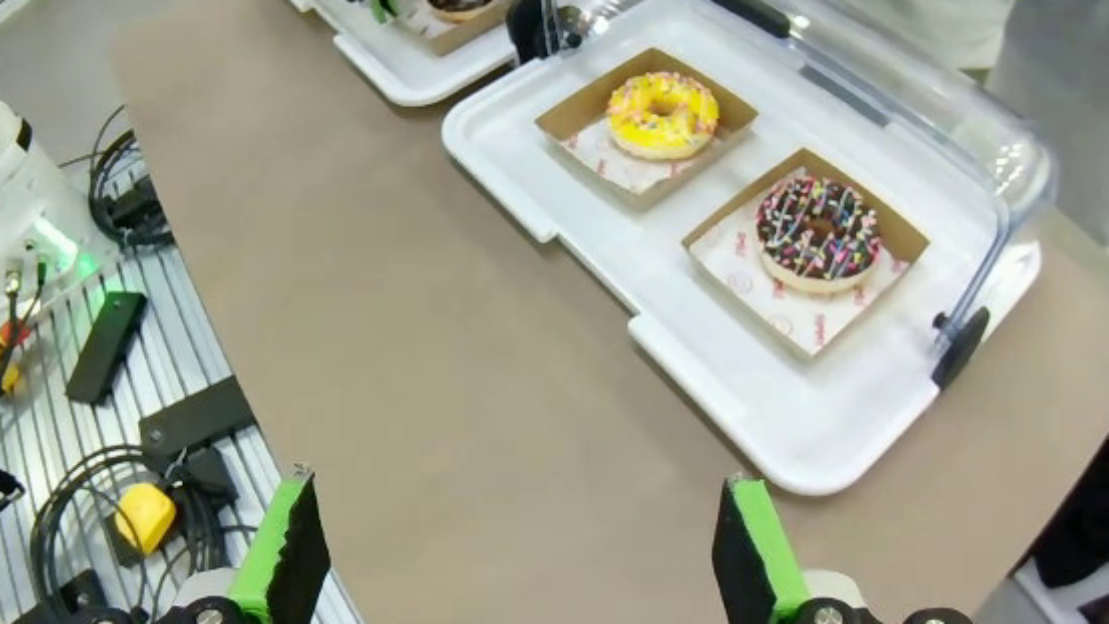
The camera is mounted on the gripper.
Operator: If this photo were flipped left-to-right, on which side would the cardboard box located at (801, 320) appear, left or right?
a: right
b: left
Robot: b
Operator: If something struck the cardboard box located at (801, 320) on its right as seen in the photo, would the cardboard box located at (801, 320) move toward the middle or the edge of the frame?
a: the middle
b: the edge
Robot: a
